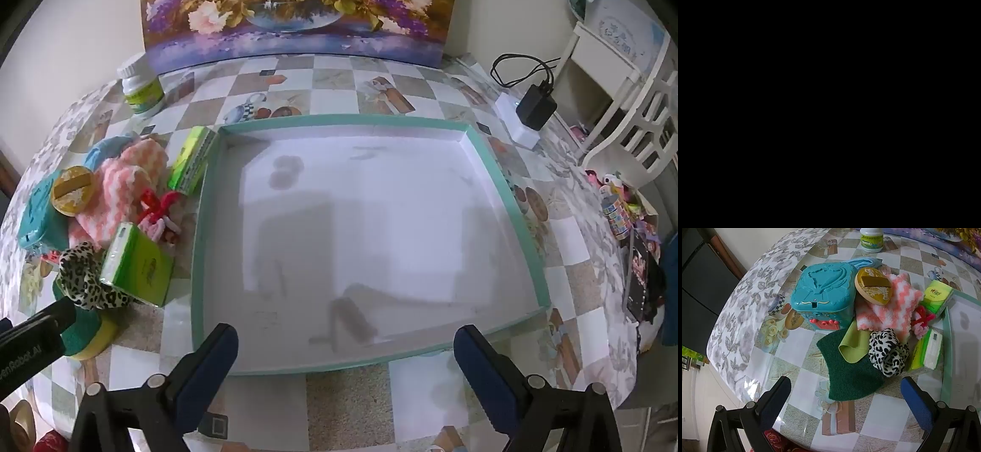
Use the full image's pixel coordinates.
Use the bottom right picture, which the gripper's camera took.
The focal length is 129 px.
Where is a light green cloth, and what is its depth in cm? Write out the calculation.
Position in the image: (852, 348)
Edges: (846, 361), (864, 330)
Size in pixels = √((864 − 846)² + (361 − 330)²) = 36 px
Physical size ≈ 4.1 cm
Depth = focal length × physical size ÷ size in pixels = 129 × 4.1 ÷ 36 = 14.7 cm
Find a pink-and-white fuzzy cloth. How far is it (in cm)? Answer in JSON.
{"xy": [894, 305], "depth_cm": 13.6}
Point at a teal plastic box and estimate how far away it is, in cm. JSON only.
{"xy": [822, 295], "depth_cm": 12.5}
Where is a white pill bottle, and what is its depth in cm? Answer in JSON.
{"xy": [871, 234], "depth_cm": 19.6}
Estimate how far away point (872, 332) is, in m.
0.14
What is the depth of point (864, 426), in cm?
13.4
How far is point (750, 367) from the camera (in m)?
0.19
